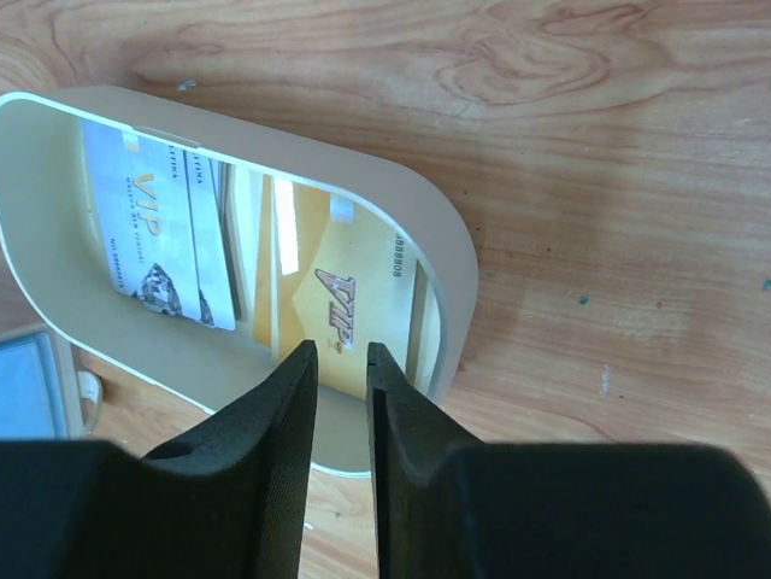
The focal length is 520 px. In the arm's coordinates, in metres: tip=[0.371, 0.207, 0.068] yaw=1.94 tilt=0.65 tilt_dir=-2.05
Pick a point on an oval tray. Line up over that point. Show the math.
Oval tray: pixel (27, 217)
Where the gripper would land: (391, 309)
Error right in the picture ~ -0.155 m
Error up in the picture ~ 0.019 m
Picture right, in the arm's axes = (cos(yaw), sin(yaw)) = (cos(1.94), sin(1.94)) = (-0.361, 0.933)
Picture up, in the arm's axes = (-sin(yaw), cos(yaw)) = (-0.933, -0.361)
Move = error right * picture right + error up * picture up = -0.155 * (-0.361, 0.933) + 0.019 * (-0.933, -0.361) = (0.038, -0.151) m
New position = tip + move = (0.371, 0.207) + (0.038, -0.151) = (0.409, 0.056) m
Distance to move = sqrt(0.038**2 + (-0.151)**2) = 0.156 m
Lined up to begin with (within 0.02 m)? 0.156 >= 0.02, so no
